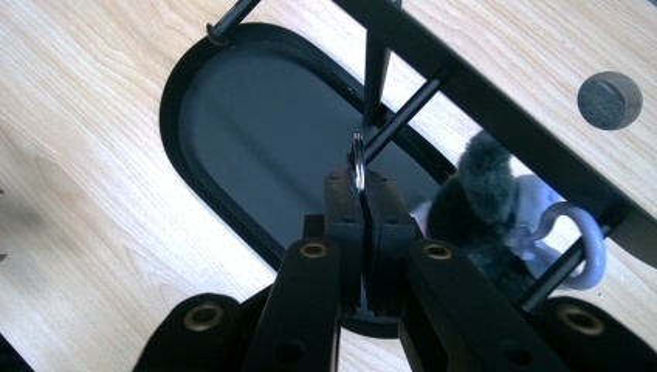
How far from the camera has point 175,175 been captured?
1.006ft

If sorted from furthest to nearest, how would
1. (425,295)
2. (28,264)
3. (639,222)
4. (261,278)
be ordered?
(28,264) → (261,278) → (639,222) → (425,295)

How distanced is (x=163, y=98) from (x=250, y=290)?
7.15 inches

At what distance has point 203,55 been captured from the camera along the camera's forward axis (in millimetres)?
292

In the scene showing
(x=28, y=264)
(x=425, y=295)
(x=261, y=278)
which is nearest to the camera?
(x=425, y=295)

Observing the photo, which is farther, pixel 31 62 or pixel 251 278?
pixel 31 62

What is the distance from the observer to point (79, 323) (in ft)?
1.00

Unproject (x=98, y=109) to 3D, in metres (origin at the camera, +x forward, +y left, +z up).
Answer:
(0.318, 0.218, 0.073)

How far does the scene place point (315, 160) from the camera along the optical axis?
29.4cm

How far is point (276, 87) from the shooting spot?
0.988ft

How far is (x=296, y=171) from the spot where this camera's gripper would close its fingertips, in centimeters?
18.7

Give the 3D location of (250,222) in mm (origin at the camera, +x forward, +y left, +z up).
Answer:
(296, 68, -32)

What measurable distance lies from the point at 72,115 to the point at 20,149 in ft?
0.20

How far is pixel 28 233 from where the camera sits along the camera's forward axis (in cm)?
31.6

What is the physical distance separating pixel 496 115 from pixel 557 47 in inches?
9.89

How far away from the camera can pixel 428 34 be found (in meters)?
0.10

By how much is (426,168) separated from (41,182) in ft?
1.18

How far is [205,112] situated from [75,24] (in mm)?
164

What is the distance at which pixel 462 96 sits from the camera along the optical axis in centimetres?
11.0

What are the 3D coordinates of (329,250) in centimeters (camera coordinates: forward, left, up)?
(7.3, 0.0, -1.4)

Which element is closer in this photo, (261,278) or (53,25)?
(261,278)

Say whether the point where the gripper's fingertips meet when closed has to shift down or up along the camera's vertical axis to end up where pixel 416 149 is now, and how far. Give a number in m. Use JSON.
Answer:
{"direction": "up", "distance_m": 0.037}

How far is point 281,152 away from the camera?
297mm

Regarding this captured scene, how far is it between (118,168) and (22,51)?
0.16 meters

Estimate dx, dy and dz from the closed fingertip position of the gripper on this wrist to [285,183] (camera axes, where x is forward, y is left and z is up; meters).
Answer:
(0.183, 0.045, 0.008)

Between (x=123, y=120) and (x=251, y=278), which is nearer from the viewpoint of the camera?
(x=251, y=278)

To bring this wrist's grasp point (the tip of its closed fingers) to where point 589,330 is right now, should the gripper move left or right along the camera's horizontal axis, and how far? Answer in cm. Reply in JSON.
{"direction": "right", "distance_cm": 3.4}
